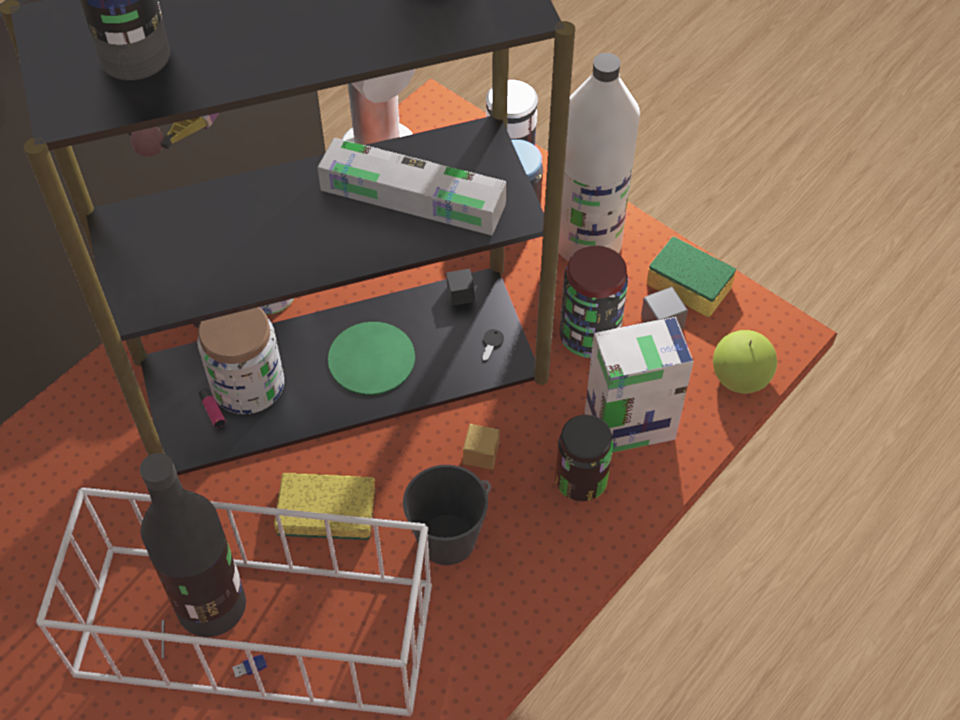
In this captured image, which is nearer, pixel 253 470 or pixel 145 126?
pixel 145 126

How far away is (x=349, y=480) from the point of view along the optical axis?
153.2 cm

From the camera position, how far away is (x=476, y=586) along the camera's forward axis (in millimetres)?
1486

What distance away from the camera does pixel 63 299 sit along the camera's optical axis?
1.99 meters

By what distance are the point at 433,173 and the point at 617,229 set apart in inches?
14.48

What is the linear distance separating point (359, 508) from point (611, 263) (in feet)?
1.32

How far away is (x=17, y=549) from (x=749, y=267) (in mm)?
1708

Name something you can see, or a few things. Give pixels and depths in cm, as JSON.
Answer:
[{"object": "block", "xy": [481, 446], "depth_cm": 154.4}, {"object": "jar", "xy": [241, 360], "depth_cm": 150.9}]

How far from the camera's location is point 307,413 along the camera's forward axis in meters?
1.60

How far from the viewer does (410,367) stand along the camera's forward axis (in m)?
1.63

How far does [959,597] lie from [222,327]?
148.2 centimetres

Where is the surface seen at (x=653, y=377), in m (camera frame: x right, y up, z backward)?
(0.187, -0.019, -1.462)

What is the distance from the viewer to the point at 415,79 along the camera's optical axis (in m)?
3.08

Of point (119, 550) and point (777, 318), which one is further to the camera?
point (777, 318)

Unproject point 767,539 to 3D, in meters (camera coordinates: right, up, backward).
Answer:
(0.516, -0.322, -2.436)

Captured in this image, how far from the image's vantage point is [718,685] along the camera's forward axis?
2.28 metres

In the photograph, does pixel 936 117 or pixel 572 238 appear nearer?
pixel 572 238

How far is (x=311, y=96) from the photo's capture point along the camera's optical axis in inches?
86.23
